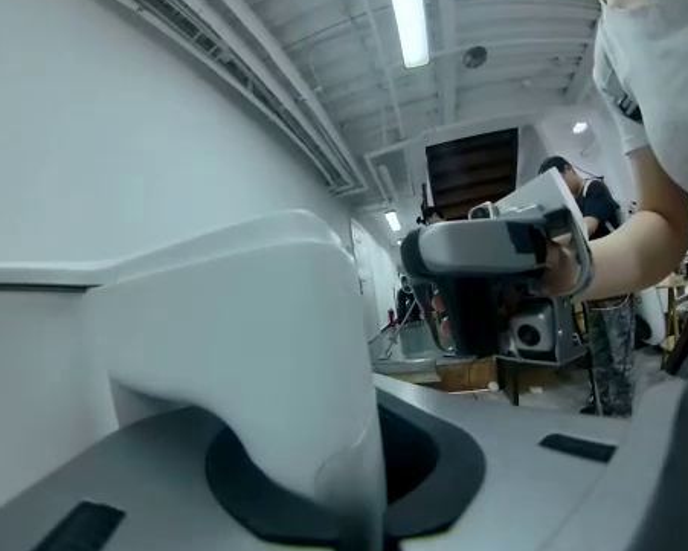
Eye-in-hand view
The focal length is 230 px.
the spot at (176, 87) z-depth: 85 cm.
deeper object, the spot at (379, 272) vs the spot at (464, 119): The spot at (379, 272).
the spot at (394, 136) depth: 231 cm.
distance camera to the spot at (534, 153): 205 cm.
